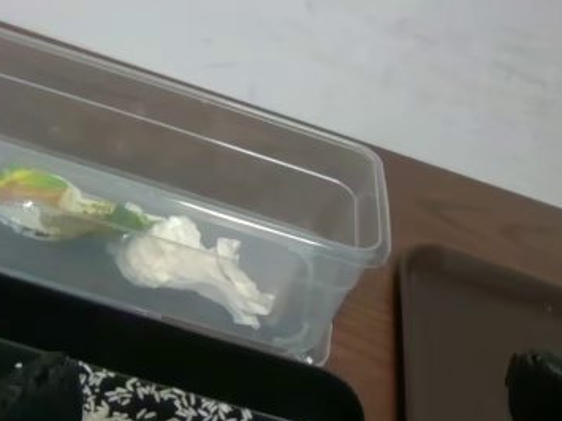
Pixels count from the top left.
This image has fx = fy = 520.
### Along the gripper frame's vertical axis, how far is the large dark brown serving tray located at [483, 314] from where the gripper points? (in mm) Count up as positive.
-202

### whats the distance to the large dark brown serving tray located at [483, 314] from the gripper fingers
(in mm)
370

